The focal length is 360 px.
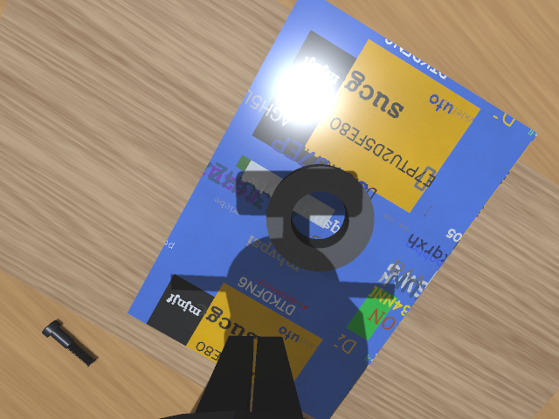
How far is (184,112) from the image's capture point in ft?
0.798

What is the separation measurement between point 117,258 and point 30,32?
16.2 centimetres

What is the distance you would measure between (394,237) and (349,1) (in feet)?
0.494

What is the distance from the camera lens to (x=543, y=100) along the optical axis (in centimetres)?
23.2

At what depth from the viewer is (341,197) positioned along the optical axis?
0.641 feet

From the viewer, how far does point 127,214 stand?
0.259 meters

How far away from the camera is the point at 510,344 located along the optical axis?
0.261 meters

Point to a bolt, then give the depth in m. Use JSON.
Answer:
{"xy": [66, 341], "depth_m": 0.274}

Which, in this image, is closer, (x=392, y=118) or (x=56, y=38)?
(x=392, y=118)

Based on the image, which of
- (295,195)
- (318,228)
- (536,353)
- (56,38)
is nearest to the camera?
(295,195)

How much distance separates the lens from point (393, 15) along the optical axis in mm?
227

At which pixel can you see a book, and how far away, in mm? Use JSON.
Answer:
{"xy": [362, 131], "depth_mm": 207}

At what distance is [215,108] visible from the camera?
242 mm

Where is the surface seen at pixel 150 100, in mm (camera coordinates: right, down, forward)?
(-87, -73, 243)

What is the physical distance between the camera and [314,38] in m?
0.199

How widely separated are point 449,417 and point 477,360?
5.2 centimetres

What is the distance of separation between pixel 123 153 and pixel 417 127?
192 millimetres

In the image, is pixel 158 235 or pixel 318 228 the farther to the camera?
pixel 158 235

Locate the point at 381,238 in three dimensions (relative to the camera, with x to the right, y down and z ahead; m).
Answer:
(0.061, 0.018, 0.218)
